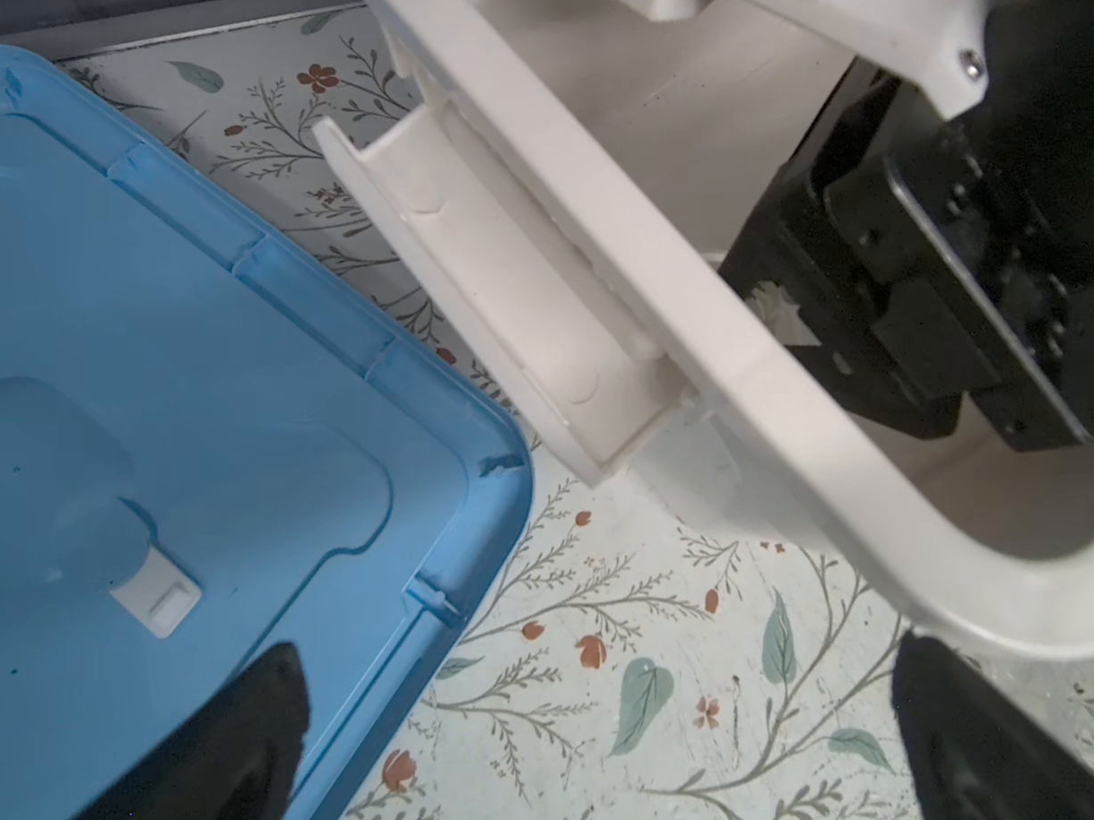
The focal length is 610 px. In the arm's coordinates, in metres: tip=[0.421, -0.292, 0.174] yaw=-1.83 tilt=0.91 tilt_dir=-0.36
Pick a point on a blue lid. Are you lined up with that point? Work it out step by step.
Blue lid: pixel (161, 412)
Going straight down, the gripper lands at: (545, 650)
Error right in the picture ≈ -0.155 m
Error up in the picture ≈ 0.082 m
Picture right, in the arm's axes = (cos(yaw), sin(yaw)) = (cos(-1.83), sin(-1.83)) = (-0.256, -0.967)
Picture up, in the arm's axes = (-sin(yaw), cos(yaw)) = (0.967, -0.256)
Move = error right × picture right + error up × picture up = -0.155 × (-0.256, -0.967) + 0.082 × (0.967, -0.256) = (0.119, 0.129) m
New position = tip + move = (0.421, -0.292) + (0.119, 0.129) = (0.540, -0.163) m
Length of the move = √(0.119² + 0.129²) = 0.176 m
Lined up (within 0.02 m)? 0.176 ≥ 0.02, so no
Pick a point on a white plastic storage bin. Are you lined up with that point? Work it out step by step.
White plastic storage bin: pixel (490, 192)
Going straight down, the gripper lands at: (545, 650)
Error right in the picture ≈ -0.022 m
Error up in the picture ≈ 0.090 m
Picture right, in the arm's axes = (cos(yaw), sin(yaw)) = (cos(-1.83), sin(-1.83)) = (-0.256, -0.967)
Picture up, in the arm's axes = (-sin(yaw), cos(yaw)) = (0.967, -0.256)
Move = error right × picture right + error up × picture up = -0.022 × (-0.256, -0.967) + 0.090 × (0.967, -0.256) = (0.093, -0.002) m
New position = tip + move = (0.421, -0.292) + (0.093, -0.002) = (0.514, -0.294) m
Length of the move = √(0.093² + (-0.002)²) = 0.093 m
Lined up (within 0.02 m)? 0.093 ≥ 0.02, so no
